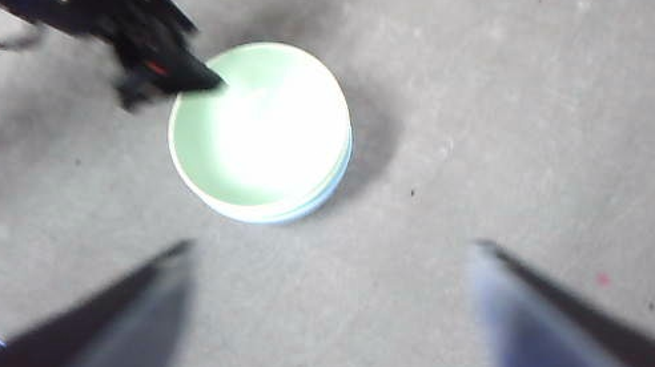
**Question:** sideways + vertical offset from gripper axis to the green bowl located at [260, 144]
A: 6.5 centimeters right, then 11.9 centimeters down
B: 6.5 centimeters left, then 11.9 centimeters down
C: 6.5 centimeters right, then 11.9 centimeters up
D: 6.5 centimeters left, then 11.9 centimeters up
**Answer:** B: 6.5 centimeters left, then 11.9 centimeters down

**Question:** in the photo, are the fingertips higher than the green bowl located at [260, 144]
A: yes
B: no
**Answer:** B: no

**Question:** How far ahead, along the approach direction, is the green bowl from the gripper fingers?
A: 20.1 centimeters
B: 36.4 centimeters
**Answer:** B: 36.4 centimeters

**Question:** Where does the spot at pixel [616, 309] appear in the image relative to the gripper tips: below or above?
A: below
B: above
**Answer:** A: below

